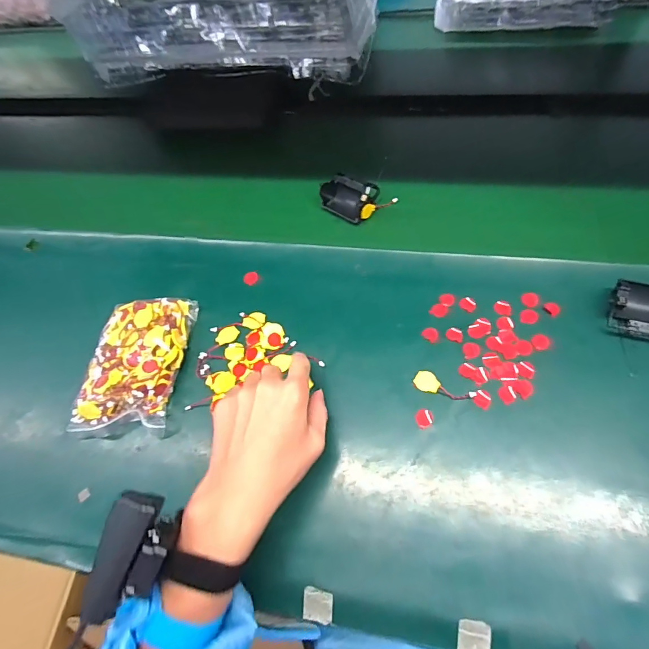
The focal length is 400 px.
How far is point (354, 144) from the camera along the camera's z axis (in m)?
0.716

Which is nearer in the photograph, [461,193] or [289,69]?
[461,193]

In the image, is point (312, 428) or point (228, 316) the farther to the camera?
point (228, 316)

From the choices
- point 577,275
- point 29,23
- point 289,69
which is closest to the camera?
point 577,275

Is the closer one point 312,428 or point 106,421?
point 312,428

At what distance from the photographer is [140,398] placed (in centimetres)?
42.8

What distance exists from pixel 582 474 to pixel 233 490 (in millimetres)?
293

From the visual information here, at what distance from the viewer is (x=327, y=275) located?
18.71 inches

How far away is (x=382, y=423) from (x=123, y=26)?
757 millimetres

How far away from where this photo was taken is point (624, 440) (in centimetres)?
35.0

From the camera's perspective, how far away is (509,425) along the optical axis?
1.216 feet

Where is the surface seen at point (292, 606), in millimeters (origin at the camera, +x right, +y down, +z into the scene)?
(-22, 223, 351)

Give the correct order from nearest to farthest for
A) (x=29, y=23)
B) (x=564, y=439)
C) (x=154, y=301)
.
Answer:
(x=564, y=439) < (x=154, y=301) < (x=29, y=23)

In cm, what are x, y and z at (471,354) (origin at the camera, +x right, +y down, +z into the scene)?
(15.3, 2.9, 40.3)

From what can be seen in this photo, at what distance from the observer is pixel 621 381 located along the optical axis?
0.365 metres

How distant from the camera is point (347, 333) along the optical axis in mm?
437

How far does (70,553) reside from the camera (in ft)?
1.302

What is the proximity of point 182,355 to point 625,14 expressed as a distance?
996mm

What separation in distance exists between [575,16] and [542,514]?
0.824 meters

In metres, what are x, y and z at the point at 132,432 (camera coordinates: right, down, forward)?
(-0.196, 0.108, 0.455)

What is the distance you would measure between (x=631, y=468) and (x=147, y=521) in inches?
15.23

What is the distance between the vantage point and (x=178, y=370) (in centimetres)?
45.3

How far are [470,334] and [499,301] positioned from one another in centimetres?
5.2
